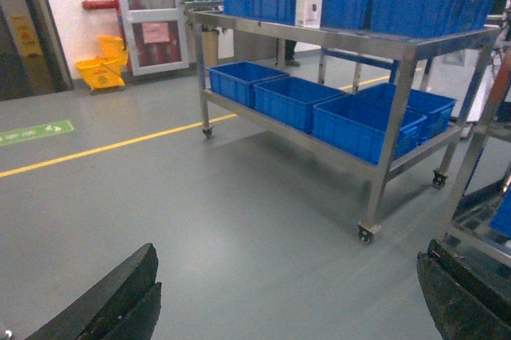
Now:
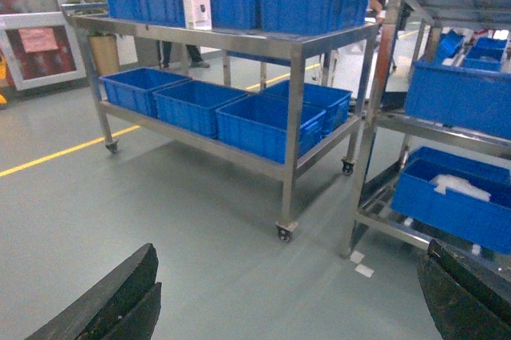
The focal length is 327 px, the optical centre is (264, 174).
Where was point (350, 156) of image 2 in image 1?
[444, 168]
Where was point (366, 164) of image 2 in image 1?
[469, 175]
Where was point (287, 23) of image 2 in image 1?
[398, 25]
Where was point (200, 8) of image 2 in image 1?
[312, 7]
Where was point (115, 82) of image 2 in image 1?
[220, 73]
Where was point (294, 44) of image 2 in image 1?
[407, 45]
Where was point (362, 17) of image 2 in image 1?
[483, 21]
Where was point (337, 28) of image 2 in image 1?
[453, 31]
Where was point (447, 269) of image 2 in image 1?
on the gripper
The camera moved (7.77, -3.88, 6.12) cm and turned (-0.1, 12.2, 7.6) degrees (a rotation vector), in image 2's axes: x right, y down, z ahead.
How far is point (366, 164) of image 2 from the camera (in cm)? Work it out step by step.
Same point in image 1: (469, 175)
Lens distortion: small
Corrected for the turn = (469, 175) rotated by (0.1, -12.2, -7.6) degrees = (381, 154)
Disparity in x = 381 − 366 = 15 px
Pixels from centre = 381 − 264 = 117 px
Depth = (focal length × move right − pixels from centre × move ahead) / disparity = (327 × 7.77 − 117 × 6.12) / 15 = (2540.79 − 716.04) / 15 = 1824.75 / 15 = 121.7 cm
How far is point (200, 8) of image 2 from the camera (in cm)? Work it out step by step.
Same point in image 1: (312, 7)
Lens distortion: small
Corrected for the turn = (312, 7) rotated by (0.1, -12.2, -7.6) degrees = (220, 6)
Disparity in x = 220 − 200 = 20 px
Pixels from centre = 220 − 264 = -44 px
Depth = (focal length × move right − pixels from centre × move ahead) / disparity = (327 × 7.77 − (-44) × 6.12) / 20 = (2540.79 − (-269.28)) / 20 = 2810.07 / 20 = 140.5 cm
